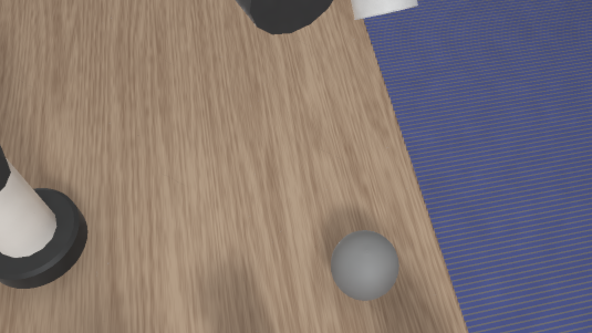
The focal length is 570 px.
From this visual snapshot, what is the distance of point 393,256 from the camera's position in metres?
0.567

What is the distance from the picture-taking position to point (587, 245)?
4.454 feet

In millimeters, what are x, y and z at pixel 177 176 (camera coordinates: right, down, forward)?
(-138, 10, 687)

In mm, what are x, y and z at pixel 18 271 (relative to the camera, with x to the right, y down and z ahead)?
(-273, 102, 598)

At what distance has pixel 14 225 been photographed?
558 millimetres

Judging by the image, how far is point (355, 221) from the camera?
649 mm

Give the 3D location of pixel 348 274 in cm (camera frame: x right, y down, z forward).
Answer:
(5.2, 10.4, 55.8)

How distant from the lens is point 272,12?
396 millimetres

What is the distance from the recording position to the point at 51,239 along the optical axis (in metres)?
0.614

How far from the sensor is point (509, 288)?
1.313m

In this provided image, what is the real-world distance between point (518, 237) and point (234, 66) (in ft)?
3.034

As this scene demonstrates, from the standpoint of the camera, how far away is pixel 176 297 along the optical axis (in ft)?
2.016

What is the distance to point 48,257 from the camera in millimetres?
604
